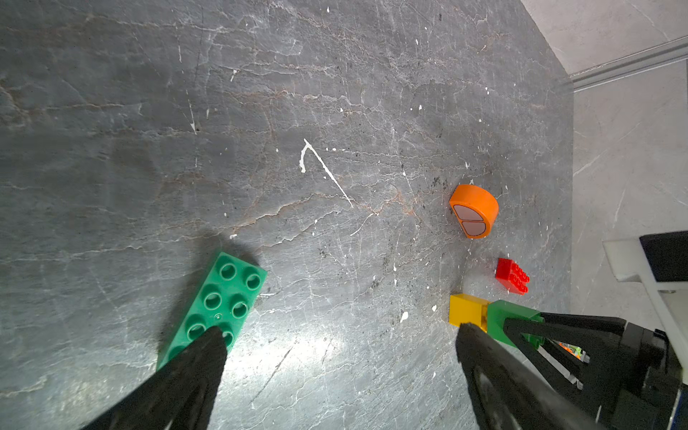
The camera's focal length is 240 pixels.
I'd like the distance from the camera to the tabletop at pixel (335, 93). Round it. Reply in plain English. From where the picture was taken, the tabletop at pixel (335, 93) is about 8in away.
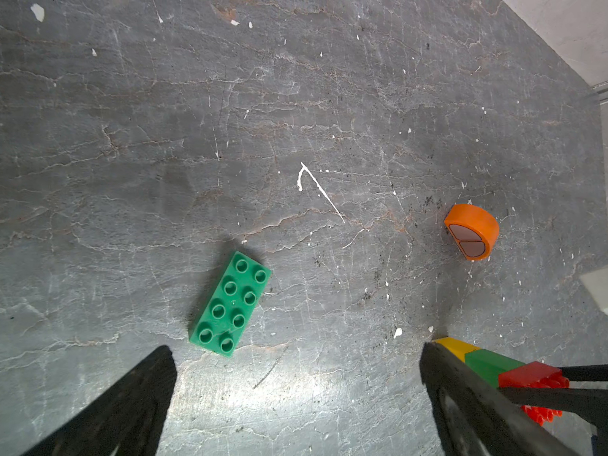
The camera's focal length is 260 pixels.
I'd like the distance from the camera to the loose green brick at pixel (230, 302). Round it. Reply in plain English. From where the picture was taken, the loose green brick at pixel (230, 302) is about 7in away.
